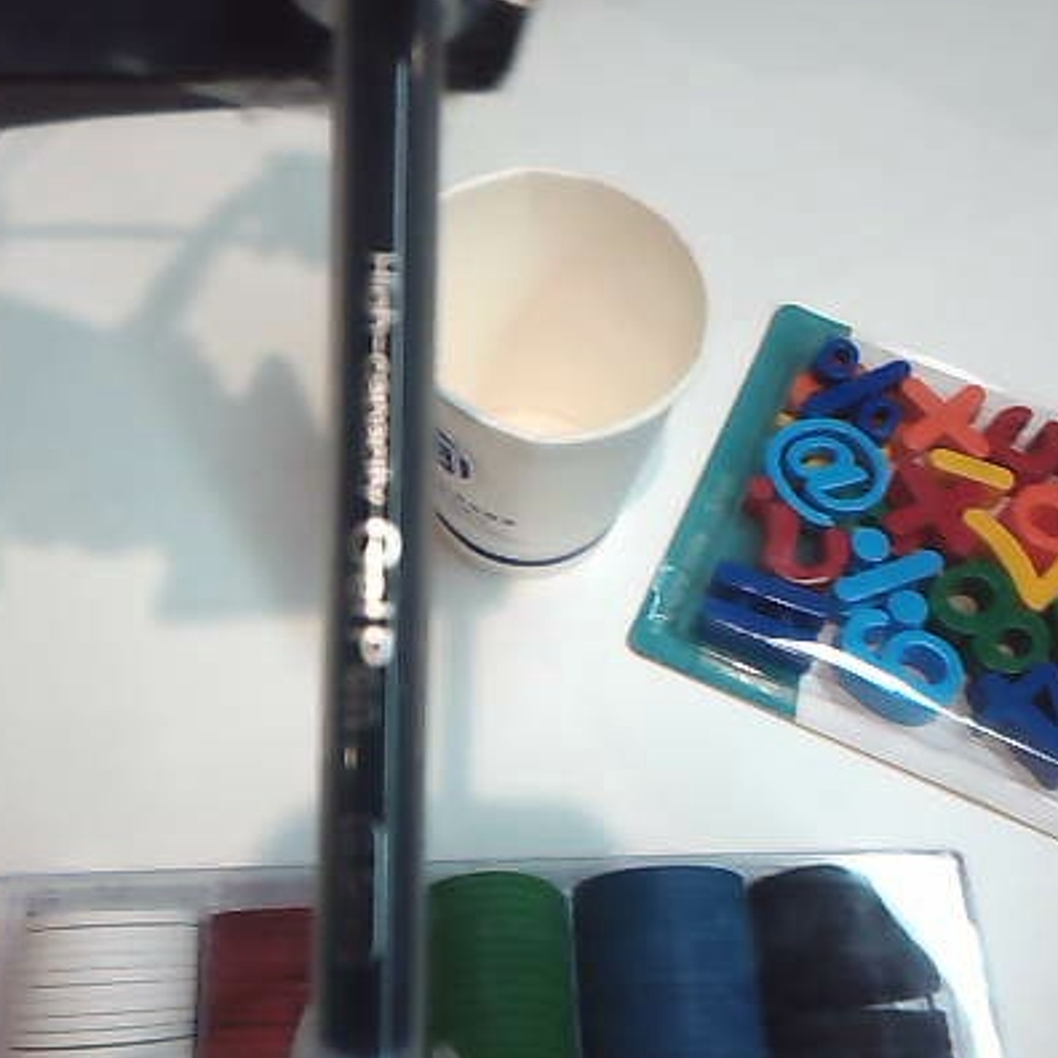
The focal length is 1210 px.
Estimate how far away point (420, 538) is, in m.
0.084
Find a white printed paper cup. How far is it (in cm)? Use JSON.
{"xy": [557, 367], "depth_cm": 33.0}
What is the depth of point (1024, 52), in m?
0.428
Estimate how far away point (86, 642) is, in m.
0.318
